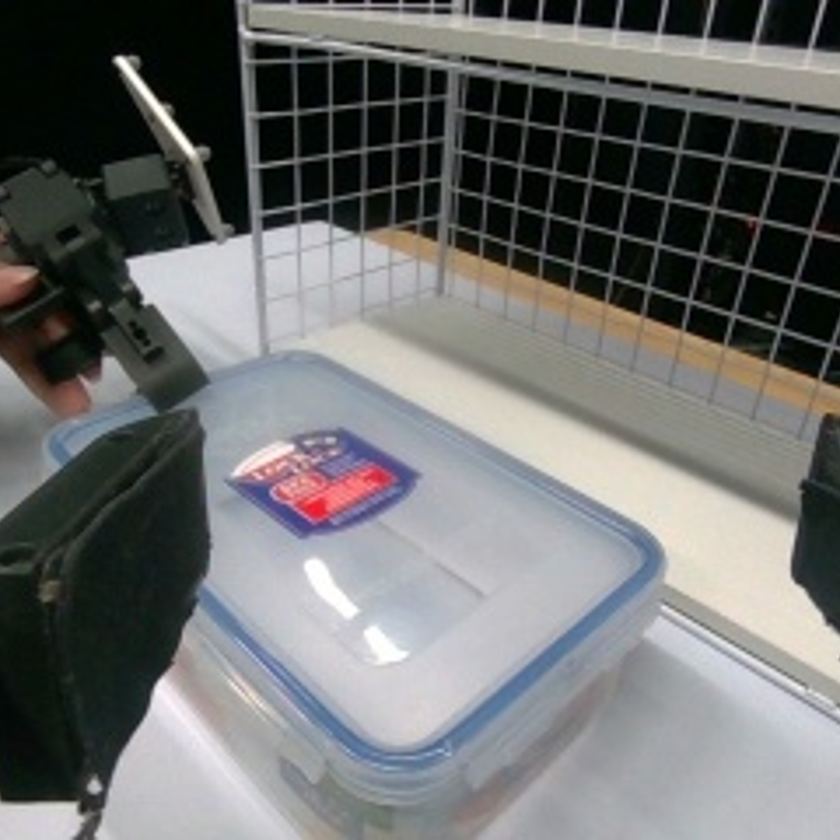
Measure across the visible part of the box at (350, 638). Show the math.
Actual size ~ 13.2 cm
Opposite edges: (267, 794), (461, 433)
Size in the image = sqrt((461 - 267)**2 + (794 - 433)**2) = 410 px
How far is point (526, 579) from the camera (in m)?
0.216
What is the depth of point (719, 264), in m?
0.440
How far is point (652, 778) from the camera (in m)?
0.239
